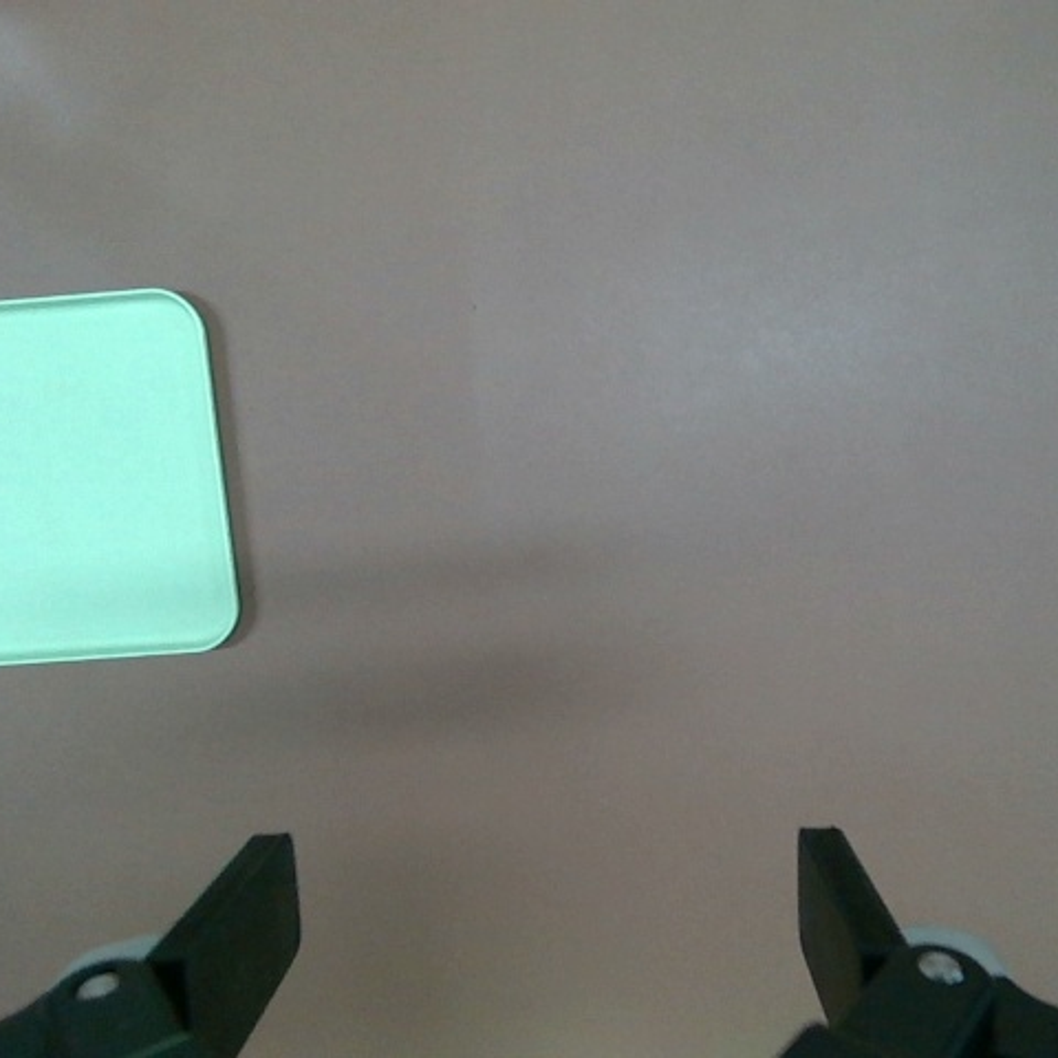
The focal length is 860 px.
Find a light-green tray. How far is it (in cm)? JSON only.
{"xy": [62, 534], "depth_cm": 63.0}
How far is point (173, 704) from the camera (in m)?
0.654
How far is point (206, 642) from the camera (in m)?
0.640
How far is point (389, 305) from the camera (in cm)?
61.4
